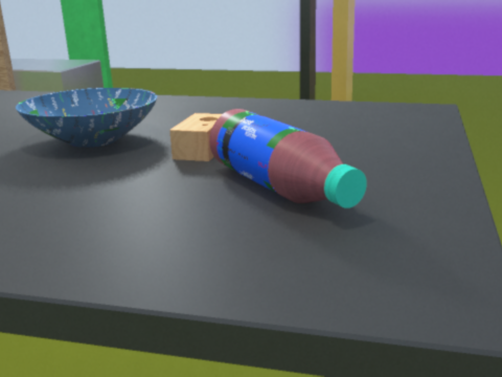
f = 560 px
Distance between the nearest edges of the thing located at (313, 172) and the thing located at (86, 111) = 0.113 m
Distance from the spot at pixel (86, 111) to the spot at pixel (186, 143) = 0.193 m
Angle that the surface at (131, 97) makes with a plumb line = 35 degrees
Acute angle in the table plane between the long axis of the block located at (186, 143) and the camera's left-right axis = 75 degrees
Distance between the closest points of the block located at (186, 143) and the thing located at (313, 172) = 0.030 m
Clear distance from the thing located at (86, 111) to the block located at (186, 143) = 0.045 m
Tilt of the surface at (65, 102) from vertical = 37 degrees
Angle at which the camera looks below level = 21 degrees
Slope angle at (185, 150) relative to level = 90 degrees
